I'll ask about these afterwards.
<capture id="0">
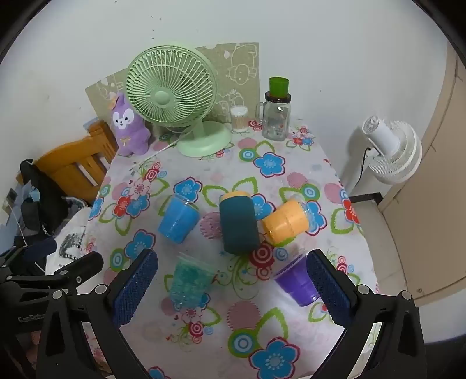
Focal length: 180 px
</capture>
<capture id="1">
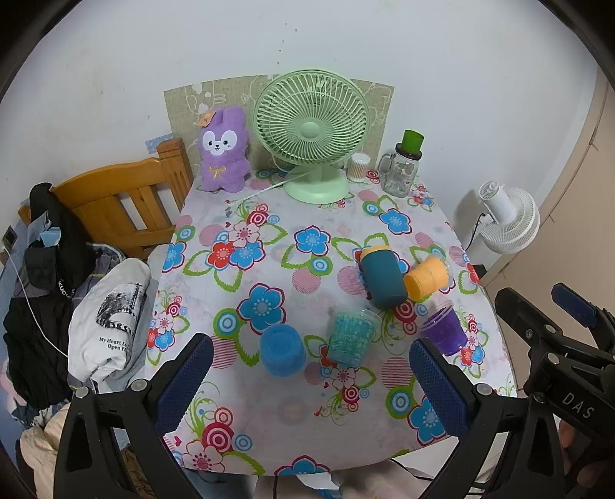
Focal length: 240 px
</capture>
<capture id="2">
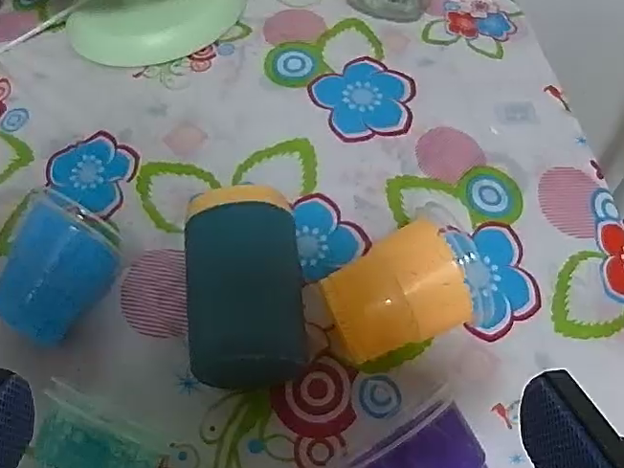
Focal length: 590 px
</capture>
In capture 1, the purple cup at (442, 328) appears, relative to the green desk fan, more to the right.
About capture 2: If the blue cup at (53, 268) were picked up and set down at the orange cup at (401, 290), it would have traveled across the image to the right.
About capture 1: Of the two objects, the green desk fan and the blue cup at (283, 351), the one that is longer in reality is the green desk fan.
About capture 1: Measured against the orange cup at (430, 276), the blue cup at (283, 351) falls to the left in the image.
